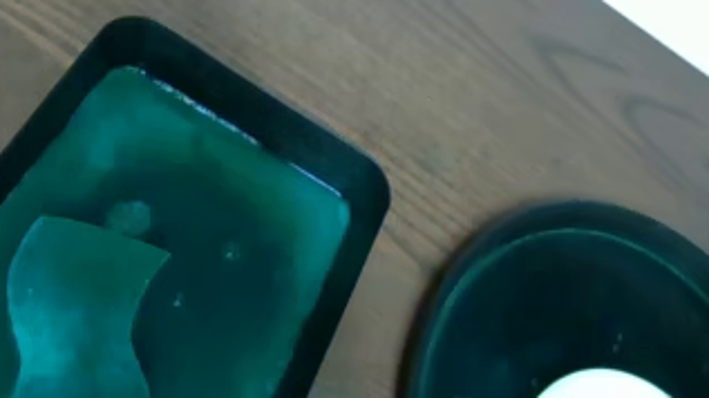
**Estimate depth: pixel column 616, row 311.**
From where the picture was taken, pixel column 616, row 311 is about 52.0 centimeters away.

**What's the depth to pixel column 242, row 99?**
Relative to the camera, pixel column 242, row 99 sits at a depth of 42.7 centimeters.

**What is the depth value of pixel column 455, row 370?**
The estimated depth of pixel column 455, row 370 from the camera is 44.2 centimeters.

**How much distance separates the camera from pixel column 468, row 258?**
From the viewpoint of this photo, pixel column 468, row 258 is 47.1 centimeters away.

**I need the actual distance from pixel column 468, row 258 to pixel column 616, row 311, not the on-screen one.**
Measured in 3D, the distance from pixel column 468, row 258 to pixel column 616, row 311 is 12.9 centimeters.

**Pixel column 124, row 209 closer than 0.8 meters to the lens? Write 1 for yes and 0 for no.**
1

